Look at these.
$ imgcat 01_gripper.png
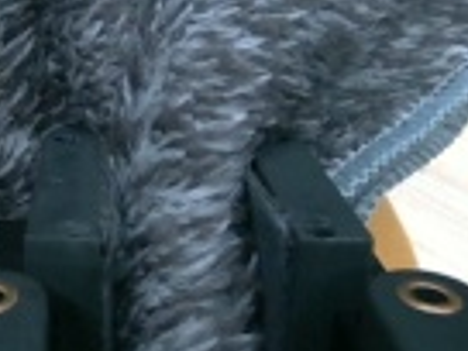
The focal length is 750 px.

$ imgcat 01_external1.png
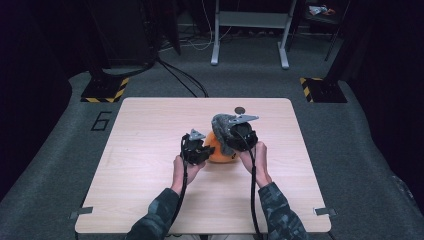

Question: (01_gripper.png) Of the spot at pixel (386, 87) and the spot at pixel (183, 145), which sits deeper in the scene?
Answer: spot at pixel (386, 87)

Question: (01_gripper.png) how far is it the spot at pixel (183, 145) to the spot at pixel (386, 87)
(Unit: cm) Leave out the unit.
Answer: 4

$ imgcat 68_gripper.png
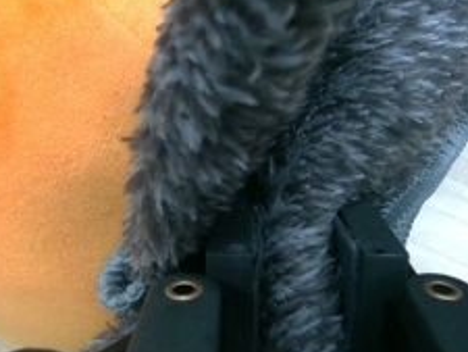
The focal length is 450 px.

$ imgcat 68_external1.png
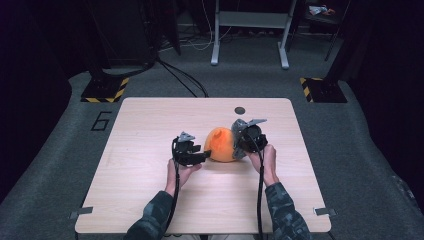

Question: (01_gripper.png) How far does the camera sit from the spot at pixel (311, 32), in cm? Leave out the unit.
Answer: 9

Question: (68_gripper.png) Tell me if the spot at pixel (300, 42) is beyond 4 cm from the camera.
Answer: Yes

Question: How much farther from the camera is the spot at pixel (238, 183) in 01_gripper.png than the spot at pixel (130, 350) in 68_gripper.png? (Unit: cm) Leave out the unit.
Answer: 3

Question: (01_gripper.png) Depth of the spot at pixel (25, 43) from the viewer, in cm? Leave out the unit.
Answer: 9

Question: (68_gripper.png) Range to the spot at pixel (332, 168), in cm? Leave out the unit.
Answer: 9

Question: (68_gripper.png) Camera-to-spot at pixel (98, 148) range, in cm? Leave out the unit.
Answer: 11

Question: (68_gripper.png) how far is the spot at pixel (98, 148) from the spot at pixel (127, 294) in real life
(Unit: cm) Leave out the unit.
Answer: 4

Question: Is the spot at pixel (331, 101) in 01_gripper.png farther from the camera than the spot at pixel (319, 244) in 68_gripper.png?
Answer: Yes

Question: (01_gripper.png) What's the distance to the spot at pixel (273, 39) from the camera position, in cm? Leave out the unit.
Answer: 9

